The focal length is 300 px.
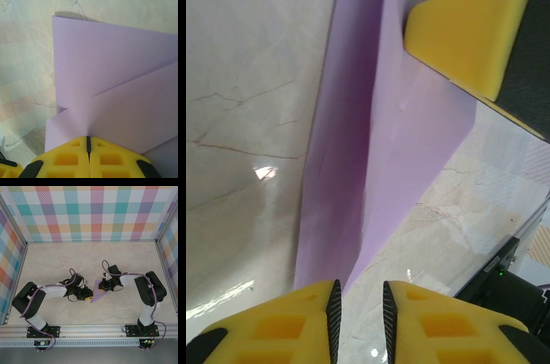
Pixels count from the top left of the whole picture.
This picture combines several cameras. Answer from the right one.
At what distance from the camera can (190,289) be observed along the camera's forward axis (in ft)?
0.275

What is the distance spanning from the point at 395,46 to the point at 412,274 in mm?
155

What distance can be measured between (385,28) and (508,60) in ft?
0.135

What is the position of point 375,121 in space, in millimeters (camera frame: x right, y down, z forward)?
(3, -23, 116)

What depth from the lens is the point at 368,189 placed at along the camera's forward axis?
0.428 feet

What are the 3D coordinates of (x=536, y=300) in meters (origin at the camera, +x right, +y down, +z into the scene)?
(0.202, 0.142, 0.359)

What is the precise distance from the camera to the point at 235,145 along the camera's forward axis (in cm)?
7.8

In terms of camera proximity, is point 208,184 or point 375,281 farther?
point 375,281

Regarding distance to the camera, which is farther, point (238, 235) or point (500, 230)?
point (500, 230)

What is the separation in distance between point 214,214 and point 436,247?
178 millimetres

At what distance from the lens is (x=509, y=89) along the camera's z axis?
90 millimetres

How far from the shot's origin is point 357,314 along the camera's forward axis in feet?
0.559

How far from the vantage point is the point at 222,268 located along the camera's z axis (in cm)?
9.0

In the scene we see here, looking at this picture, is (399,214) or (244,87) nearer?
(244,87)

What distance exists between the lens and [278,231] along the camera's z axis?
0.331 feet

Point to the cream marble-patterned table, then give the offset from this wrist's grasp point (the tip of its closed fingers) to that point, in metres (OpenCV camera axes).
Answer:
[196, 152], offset (-0.040, -0.043, -0.021)

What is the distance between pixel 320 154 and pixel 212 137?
37mm

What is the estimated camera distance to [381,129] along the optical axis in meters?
0.121
